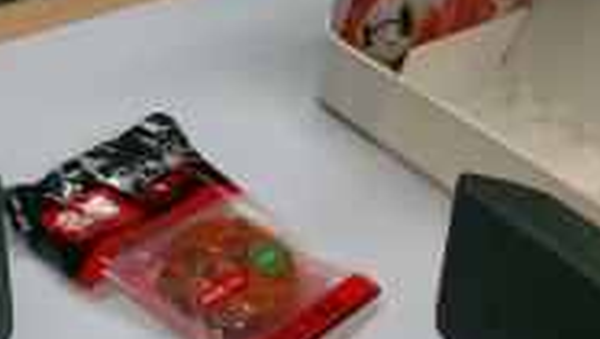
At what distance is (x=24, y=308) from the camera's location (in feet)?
0.937

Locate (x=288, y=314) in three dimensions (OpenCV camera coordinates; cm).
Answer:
(-0.6, 6.3, 30.4)

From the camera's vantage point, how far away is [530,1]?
485 millimetres

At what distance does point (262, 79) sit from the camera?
0.481m

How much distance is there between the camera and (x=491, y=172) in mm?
391

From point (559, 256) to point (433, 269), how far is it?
295mm

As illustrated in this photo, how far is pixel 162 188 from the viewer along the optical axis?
1.166 ft

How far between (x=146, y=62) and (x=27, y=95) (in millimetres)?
88

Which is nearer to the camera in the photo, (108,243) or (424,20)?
(108,243)

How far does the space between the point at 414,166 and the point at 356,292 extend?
4.76 inches

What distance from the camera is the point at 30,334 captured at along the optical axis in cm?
27.6

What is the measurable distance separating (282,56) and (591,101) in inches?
7.89

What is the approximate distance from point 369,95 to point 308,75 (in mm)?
80

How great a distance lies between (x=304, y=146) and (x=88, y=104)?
0.433 ft

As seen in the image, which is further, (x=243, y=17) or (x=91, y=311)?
(x=243, y=17)

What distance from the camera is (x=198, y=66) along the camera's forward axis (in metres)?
0.477

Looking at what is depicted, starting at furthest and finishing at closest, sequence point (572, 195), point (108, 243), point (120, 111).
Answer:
point (120, 111), point (572, 195), point (108, 243)

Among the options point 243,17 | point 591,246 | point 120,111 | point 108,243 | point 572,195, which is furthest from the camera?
point 243,17

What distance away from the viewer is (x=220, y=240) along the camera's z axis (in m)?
0.322

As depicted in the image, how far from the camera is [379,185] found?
417 mm

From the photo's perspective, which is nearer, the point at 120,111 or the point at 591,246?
the point at 591,246

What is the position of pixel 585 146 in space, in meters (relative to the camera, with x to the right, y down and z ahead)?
(0.179, -0.012, 0.487)

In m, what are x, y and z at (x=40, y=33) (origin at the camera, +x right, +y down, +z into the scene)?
(-0.175, -0.092, 0.464)
